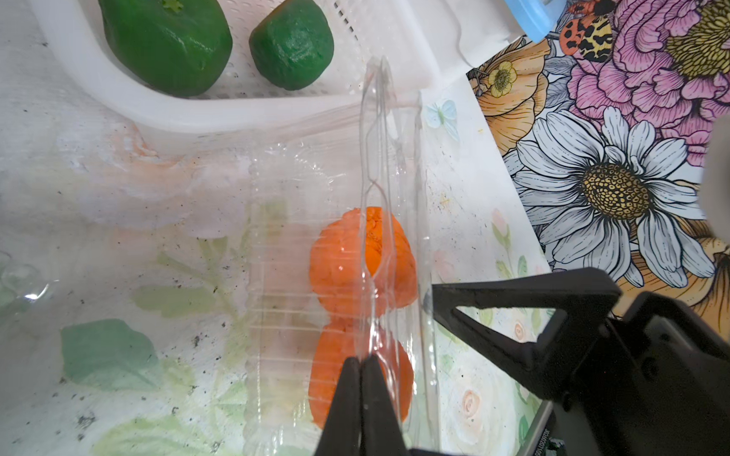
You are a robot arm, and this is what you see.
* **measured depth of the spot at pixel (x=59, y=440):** 13.9 cm
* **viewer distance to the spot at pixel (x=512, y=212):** 51.3 cm
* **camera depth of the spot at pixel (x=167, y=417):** 16.3 cm
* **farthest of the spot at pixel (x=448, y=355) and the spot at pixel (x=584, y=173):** the spot at pixel (x=584, y=173)
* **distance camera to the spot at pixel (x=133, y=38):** 16.9 cm
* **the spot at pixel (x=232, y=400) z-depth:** 18.3 cm
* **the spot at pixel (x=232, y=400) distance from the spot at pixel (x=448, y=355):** 21.5 cm
